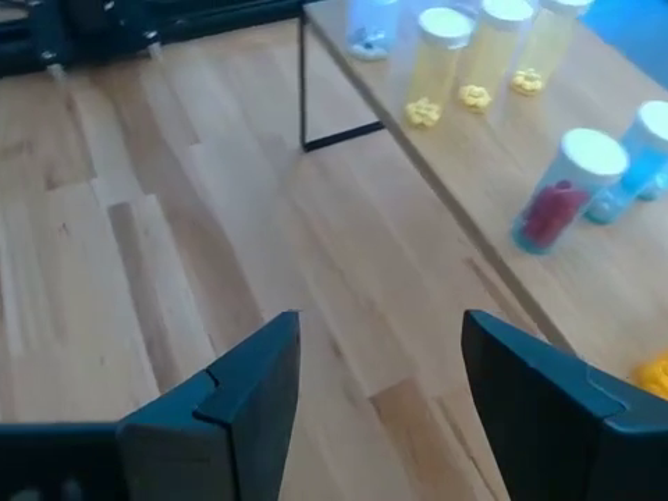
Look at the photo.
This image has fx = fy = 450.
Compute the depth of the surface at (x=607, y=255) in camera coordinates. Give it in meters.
0.225m

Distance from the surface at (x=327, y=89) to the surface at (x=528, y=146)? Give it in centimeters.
29.9cm

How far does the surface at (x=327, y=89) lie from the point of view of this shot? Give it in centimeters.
51.0cm

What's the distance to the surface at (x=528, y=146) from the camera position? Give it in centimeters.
26.5cm

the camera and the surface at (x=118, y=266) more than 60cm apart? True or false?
false

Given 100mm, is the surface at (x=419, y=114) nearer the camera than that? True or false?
false

